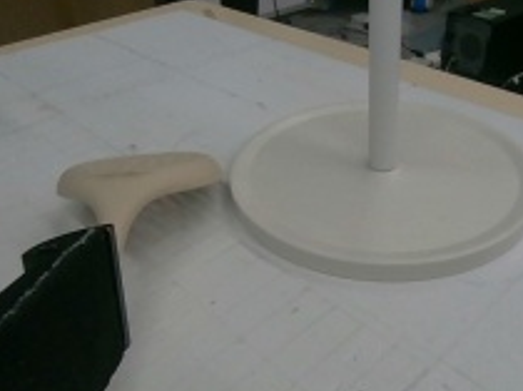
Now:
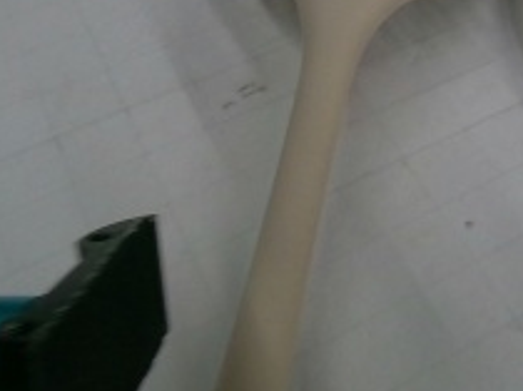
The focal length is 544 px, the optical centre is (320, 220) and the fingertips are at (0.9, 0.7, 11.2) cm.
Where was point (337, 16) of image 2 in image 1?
[118, 214]
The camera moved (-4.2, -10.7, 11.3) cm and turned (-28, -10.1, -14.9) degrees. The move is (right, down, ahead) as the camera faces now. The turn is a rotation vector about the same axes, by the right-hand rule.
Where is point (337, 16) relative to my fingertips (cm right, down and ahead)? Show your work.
In image 1: (118, 214)
Lens distortion: small
With the camera's turn undone = (118, 214) rotated by (28, 10.1, 14.9) degrees = (246, -115)
Disparity in y = -115 − 16 = -131 px
Pixels from centre = -115 − 220 = -335 px
Depth = (focal length × move down − pixels from centre × move ahead) ÷ disparity = (544 × (-10.7) − (-335) × 11.3) ÷ (-131) = (-5820.8 − (-3785.5)) ÷ (-131) = -2035.3 ÷ (-131) = 15.5 cm
Right of the camera = (x − centre x) × depth ÷ focal length = (337 − 320) × 15.5 ÷ 544 = 0.5 cm
Down from the camera = (y − centre y) × depth ÷ focal length = (16 − 220) × 15.5 ÷ 544 = -5.8 cm
From the fingertips = (right, down, depth) − fingertips = (0.5, -5.8, 15.5) − (0.9, 0.7, 11.2) = (-0.4, -6.5, 4.3) cm
Between the fingers? no
